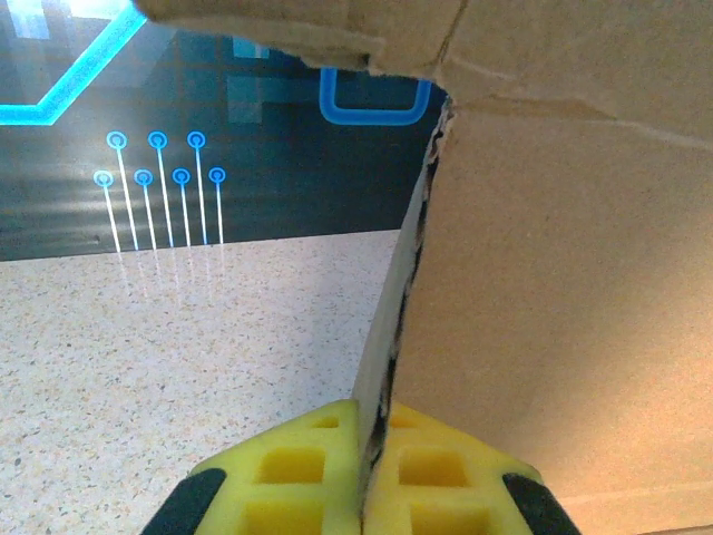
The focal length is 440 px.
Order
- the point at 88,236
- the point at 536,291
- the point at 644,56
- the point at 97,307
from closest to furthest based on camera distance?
the point at 644,56 < the point at 536,291 < the point at 97,307 < the point at 88,236

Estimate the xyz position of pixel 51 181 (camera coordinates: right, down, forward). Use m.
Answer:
(-0.296, -0.083, 0.417)

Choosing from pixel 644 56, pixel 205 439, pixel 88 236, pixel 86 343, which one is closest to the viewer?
pixel 644 56

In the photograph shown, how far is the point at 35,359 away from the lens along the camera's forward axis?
1.131 feet

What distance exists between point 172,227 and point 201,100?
14.4cm

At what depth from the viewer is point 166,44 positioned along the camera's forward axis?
1.274 ft

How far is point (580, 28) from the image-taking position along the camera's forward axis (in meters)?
0.064

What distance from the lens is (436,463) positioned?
0.064 m

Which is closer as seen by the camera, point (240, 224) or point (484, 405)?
point (484, 405)

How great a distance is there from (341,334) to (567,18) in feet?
1.199

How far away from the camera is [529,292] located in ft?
0.306

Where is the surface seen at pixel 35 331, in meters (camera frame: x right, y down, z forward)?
(-0.276, 0.056, 0.369)

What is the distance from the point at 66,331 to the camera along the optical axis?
37.3 cm

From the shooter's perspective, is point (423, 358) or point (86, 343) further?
point (86, 343)

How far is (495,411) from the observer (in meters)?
0.114

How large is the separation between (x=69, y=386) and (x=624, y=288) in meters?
0.373

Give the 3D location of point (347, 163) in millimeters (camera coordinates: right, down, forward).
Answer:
(-11, -123, 515)

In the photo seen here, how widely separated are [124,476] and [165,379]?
0.263ft

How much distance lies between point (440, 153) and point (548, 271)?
0.128 ft

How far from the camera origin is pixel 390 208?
1.881 ft

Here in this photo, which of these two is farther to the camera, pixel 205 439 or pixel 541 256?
pixel 205 439

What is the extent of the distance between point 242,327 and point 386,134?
277 mm

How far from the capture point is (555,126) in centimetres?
7.3
